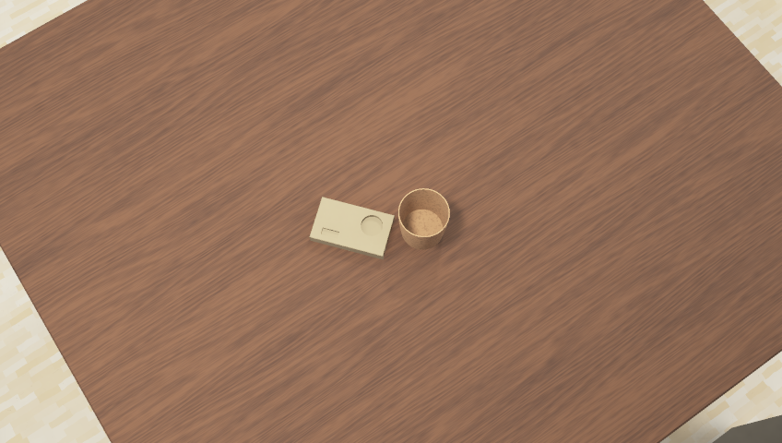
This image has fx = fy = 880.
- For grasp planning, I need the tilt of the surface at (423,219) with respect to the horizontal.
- around 0 degrees
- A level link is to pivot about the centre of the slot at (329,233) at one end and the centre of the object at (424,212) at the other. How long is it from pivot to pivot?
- around 10 cm
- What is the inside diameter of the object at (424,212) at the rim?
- around 5 cm
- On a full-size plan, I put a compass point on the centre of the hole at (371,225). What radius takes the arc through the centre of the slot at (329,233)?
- around 5 cm
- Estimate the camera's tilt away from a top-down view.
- around 18 degrees
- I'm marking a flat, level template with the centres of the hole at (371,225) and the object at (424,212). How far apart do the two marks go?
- around 5 cm
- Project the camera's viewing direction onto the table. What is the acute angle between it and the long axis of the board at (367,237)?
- around 74 degrees
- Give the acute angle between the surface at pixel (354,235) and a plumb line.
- around 90 degrees
